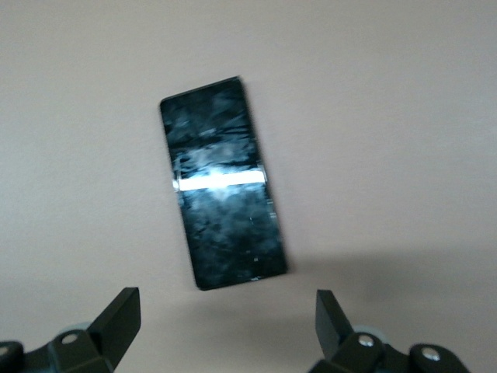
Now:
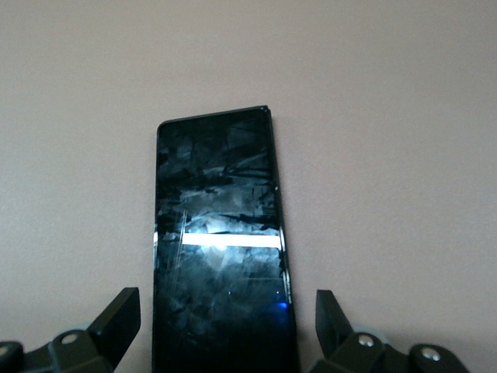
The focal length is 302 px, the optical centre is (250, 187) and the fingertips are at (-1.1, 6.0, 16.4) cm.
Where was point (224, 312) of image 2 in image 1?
[231, 226]
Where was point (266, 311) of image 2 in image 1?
[259, 221]
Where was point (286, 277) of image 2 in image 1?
[270, 197]
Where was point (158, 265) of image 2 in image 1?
[182, 203]
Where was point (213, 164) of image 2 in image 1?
[206, 127]
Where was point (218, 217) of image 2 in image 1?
[217, 165]
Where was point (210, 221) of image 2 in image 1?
[211, 169]
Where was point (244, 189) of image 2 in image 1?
[231, 143]
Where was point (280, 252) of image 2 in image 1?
[264, 182]
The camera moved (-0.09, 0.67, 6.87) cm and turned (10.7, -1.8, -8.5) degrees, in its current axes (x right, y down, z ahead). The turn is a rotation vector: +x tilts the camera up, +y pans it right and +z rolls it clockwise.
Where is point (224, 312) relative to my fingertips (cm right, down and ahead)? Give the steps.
In image 1: (231, 226)
Lens distortion: small
With the camera's turn undone = (231, 226) rotated by (-10.7, 1.8, 8.5) degrees = (230, 282)
Parallax in y = 282 - 312 = -30 px
Pixels from centre = 282 - 187 = 95 px
Depth = (focal length · move down - pixels from centre · move ahead) / parallax = (302 · 0.67 - 95 · 6.87) / (-30) = (202.34 - 652.65) / (-30) = -450.31 / (-30) = 15.0 cm
Right of the camera = (x - centre x) · depth / focal length = (224 - 250) · 15.0 / 302 = -1.3 cm
Down from the camera = (y - centre y) · depth / focal length = (312 - 187) · 15.0 / 302 = 6.2 cm
Offset = (right, down, depth) - fingertips = (-1.3, 6.2, 15.0) - (-1.1, 6.0, 16.4) = (-0.2, 0.2, -1.4) cm
Between the fingers? yes
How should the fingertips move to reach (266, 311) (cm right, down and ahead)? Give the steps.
In image 1: (259, 221)
Lens distortion: small
With the camera's turn undone = (259, 221) rotated by (-10.7, 1.8, 8.5) degrees = (259, 282)
Parallax in y = 282 - 311 = -29 px
Pixels from centre = 282 - 187 = 95 px
Depth = (focal length · move down - pixels from centre · move ahead) / parallax = (302 · 0.67 - 95 · 6.87) / (-29) = (202.34 - 652.65) / (-29) = -450.31 / (-29) = 15.5 cm
Right of the camera = (x - centre x) · depth / focal length = (266 - 250) · 15.5 / 302 = 0.8 cm
Down from the camera = (y - centre y) · depth / focal length = (311 - 187) · 15.5 / 302 = 6.4 cm
Offset = (right, down, depth) - fingertips = (0.8, 6.4, 15.5) - (-1.1, 6.0, 16.4) = (1.9, 0.4, -0.9) cm
Between the fingers? yes
